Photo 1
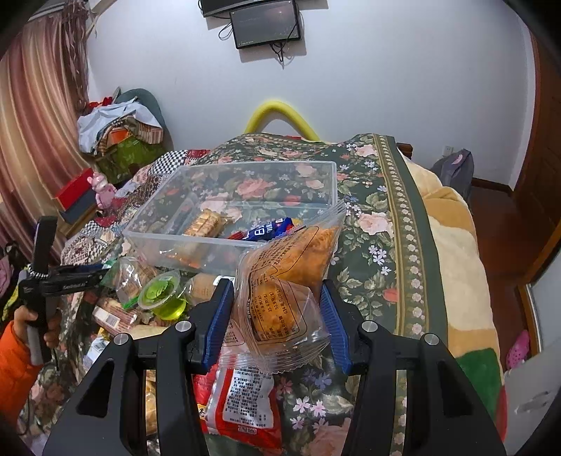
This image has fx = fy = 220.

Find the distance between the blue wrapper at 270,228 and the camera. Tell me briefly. Somewhere near 0.217 metres.
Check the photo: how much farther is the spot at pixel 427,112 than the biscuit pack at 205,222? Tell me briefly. It's 0.701 metres farther away.
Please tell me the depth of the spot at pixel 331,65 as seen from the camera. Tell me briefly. 0.976 metres from the camera.
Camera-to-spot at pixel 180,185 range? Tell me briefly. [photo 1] I'd say 0.334 metres.
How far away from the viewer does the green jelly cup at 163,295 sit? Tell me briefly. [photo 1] That's 0.196 metres.
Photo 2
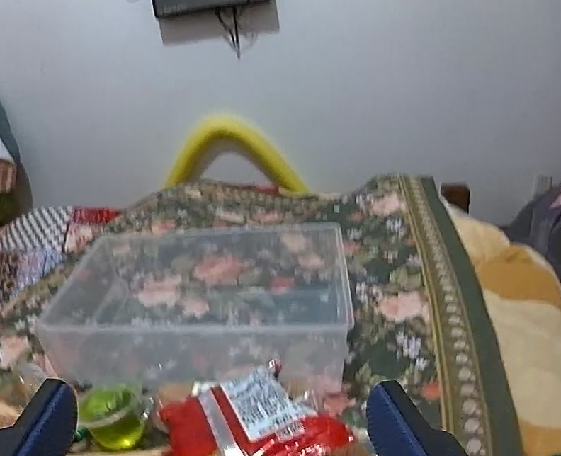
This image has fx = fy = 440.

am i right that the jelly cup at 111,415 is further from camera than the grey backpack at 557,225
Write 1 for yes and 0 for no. 0
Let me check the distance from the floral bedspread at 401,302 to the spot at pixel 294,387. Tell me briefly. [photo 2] Just about 0.182 metres.
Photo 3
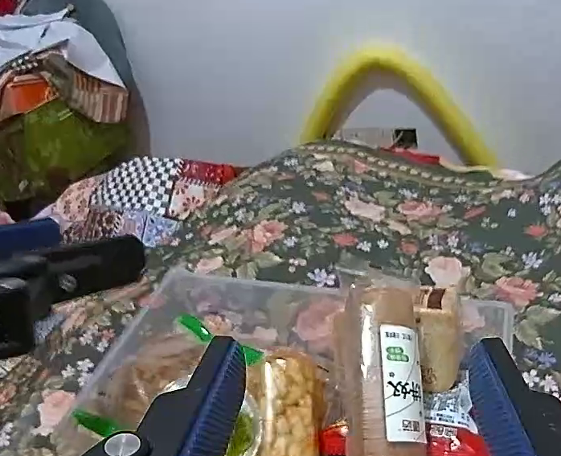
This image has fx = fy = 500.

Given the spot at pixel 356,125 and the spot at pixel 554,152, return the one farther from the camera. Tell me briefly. The spot at pixel 356,125 is deeper.
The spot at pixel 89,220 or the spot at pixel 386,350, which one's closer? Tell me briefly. The spot at pixel 386,350 sits closer.
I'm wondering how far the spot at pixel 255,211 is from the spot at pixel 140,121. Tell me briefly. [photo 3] Approximately 1.392 metres.
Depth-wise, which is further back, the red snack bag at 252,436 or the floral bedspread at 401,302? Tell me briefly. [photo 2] I'd go with the floral bedspread.
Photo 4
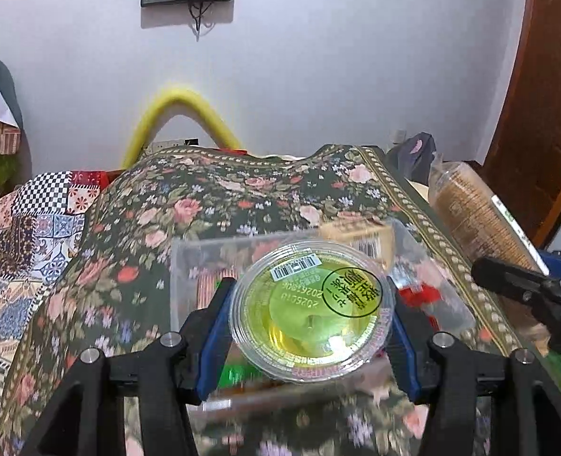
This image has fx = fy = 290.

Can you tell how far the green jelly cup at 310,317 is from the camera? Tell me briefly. 0.094 metres, roughly.
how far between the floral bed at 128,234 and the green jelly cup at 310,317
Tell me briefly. I get 0.383 metres.
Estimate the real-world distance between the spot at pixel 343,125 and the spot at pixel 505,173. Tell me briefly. Roughly 1.303 metres.
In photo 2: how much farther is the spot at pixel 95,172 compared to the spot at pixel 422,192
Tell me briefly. 0.973 metres behind.
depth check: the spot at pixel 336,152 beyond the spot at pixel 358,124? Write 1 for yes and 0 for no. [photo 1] 0
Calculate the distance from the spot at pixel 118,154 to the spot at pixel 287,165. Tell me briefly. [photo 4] About 1.051 metres.
